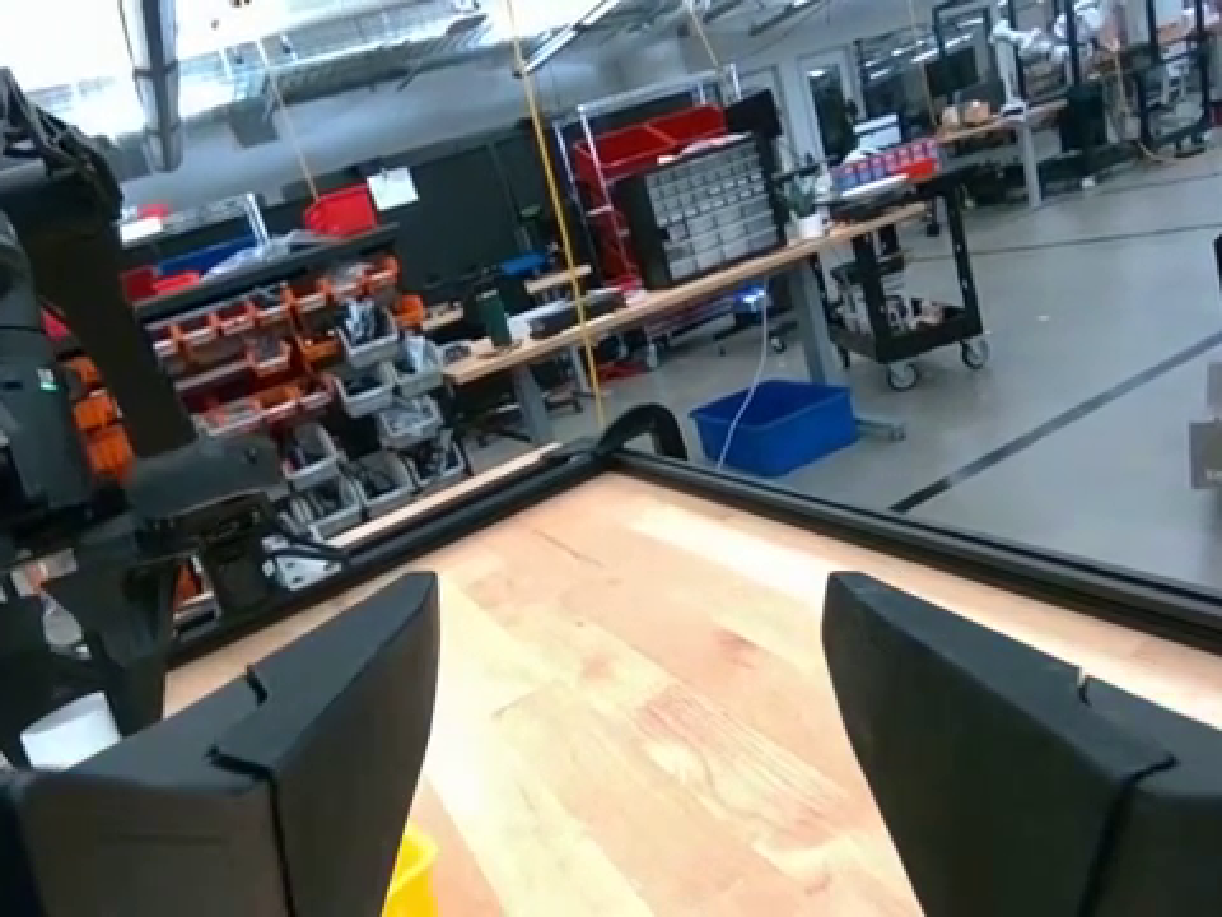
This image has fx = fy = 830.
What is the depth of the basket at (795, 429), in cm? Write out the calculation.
Actual size ≈ 53.5 cm
Opposite edges: (707, 454), (849, 398)
Size in the image = √((849 - 707)² + (454 - 398)²) = 153 px
Distance from the camera = focal length · actual size / size in the image = 830 · 53.5 / 153 = 290.2 cm
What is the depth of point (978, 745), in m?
0.073
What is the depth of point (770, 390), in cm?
311.5
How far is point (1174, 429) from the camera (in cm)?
227.1
